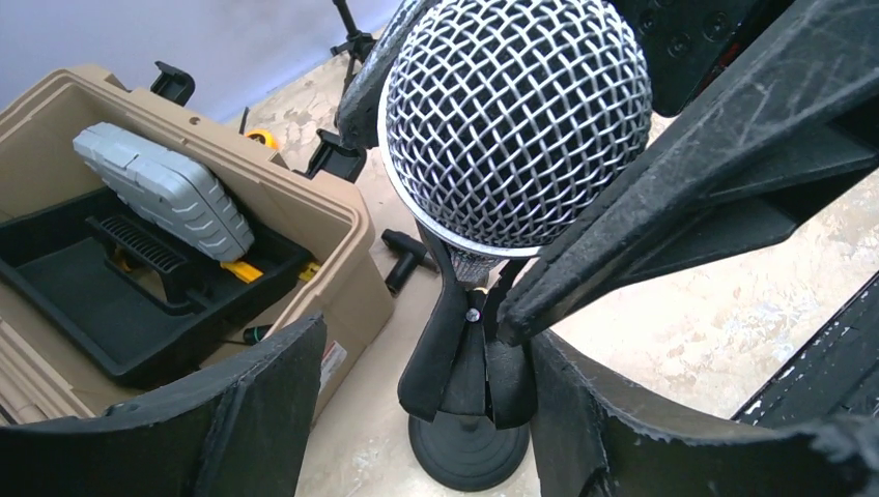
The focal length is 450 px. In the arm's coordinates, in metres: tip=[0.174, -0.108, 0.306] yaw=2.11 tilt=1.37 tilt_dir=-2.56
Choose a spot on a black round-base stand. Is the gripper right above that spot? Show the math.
Black round-base stand: pixel (468, 455)
Spot straight below the gripper: (490, 439)
Error right in the picture ≈ -0.020 m
Error up in the picture ≈ -0.012 m
Picture right, in the arm's axes = (cos(yaw), sin(yaw)) = (cos(2.11), sin(2.11)) = (-0.513, 0.858)
Picture up, in the arm's axes = (-sin(yaw), cos(yaw)) = (-0.858, -0.513)
Move = error right * picture right + error up * picture up = -0.020 * (-0.513, 0.858) + (-0.012) * (-0.858, -0.513) = (0.021, -0.011) m
Goal = tip + move = (0.174, -0.108) + (0.021, -0.011) = (0.195, -0.119) m
Length of the move = sqrt(0.021^2 + (-0.011)^2) = 0.024 m
Lined up (within 0.02 m)? 0.024 >= 0.02, so no
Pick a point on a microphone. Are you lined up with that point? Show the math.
Microphone: pixel (514, 104)
Spot straight below the gripper: (490, 439)
Error right in the picture ≈ 0.034 m
Error up in the picture ≈ 0.004 m
Picture right, in the arm's axes = (cos(yaw), sin(yaw)) = (cos(2.11), sin(2.11)) = (-0.513, 0.858)
Picture up, in the arm's axes = (-sin(yaw), cos(yaw)) = (-0.858, -0.513)
Move = error right * picture right + error up * picture up = 0.034 * (-0.513, 0.858) + 0.004 * (-0.858, -0.513) = (-0.021, 0.027) m
Goal = tip + move = (0.174, -0.108) + (-0.021, 0.027) = (0.153, -0.081) m
Length of the move = sqrt((-0.021)^2 + 0.027^2) = 0.034 m
Lined up (within 0.02 m)? 0.034 >= 0.02, so no
